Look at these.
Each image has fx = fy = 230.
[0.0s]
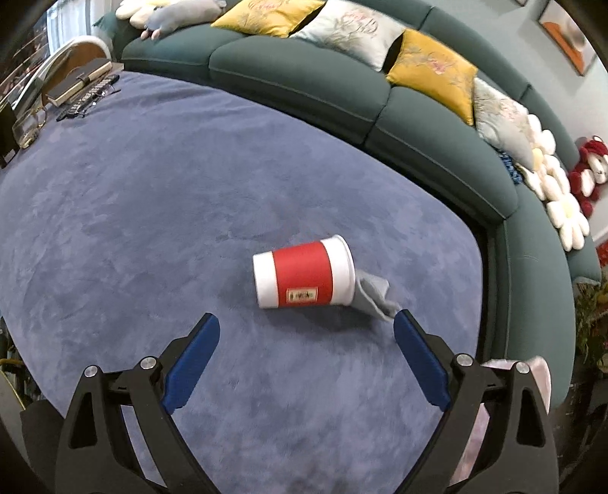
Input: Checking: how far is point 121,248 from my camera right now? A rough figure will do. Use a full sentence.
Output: The scene depth at point 121,248 is 0.22m.
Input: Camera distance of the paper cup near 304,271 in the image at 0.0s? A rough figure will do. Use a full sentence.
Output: Along the camera's viewing axis, the paper cup near 304,271 in the image at 0.0s is 0.21m out.
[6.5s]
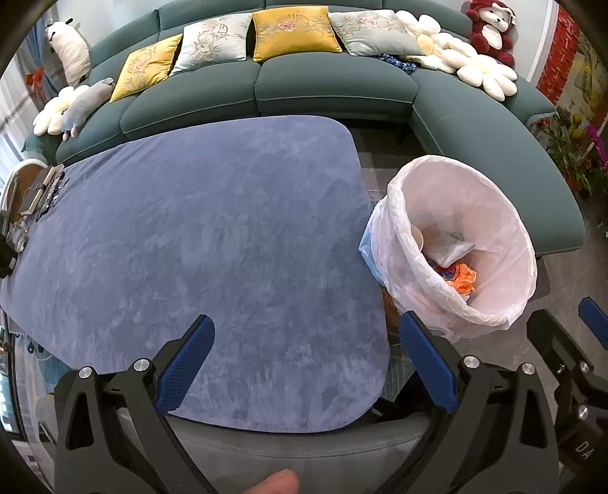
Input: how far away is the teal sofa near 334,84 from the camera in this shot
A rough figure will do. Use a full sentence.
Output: The teal sofa near 334,84 lies at roughly 0.79m from the camera.
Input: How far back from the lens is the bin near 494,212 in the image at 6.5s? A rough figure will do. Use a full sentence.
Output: Relative to the camera, the bin near 494,212 in the image at 6.5s sits at a depth of 0.30m.
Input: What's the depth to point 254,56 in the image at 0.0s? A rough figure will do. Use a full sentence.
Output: Relative to the camera, point 254,56 in the image at 0.0s sits at a depth of 0.66m.
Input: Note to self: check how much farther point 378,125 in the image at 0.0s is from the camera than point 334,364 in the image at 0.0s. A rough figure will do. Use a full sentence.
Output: The front-to-back separation from point 334,364 in the image at 0.0s back to point 378,125 in the image at 0.0s is 0.49m.
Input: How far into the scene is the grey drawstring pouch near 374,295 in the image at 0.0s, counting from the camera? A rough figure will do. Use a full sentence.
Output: Seen from the camera, the grey drawstring pouch near 374,295 in the image at 0.0s lies at a depth of 0.21m.
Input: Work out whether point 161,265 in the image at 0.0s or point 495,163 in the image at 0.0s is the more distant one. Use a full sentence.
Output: Looking at point 161,265 in the image at 0.0s and point 495,163 in the image at 0.0s, the one further back is point 495,163 in the image at 0.0s.
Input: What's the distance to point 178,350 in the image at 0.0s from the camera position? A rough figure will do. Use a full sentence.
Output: Seen from the camera, point 178,350 in the image at 0.0s lies at a depth of 0.08m.
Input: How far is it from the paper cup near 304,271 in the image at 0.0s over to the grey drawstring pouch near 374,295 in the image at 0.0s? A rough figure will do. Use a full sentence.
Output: Going straight from the paper cup near 304,271 in the image at 0.0s to the grey drawstring pouch near 374,295 in the image at 0.0s covers 0.07m.
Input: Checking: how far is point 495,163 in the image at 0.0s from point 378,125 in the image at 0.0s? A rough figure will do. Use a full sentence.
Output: The actual distance between point 495,163 in the image at 0.0s and point 378,125 in the image at 0.0s is close to 0.55m.
